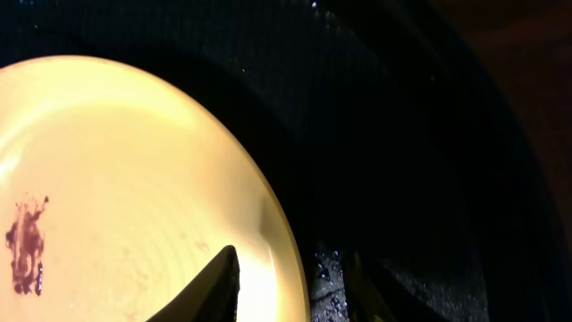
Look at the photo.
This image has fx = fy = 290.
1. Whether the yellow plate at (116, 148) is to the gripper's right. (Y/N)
N
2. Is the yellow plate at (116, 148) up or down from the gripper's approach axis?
up
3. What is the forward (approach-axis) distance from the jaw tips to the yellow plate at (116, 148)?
4.3 cm
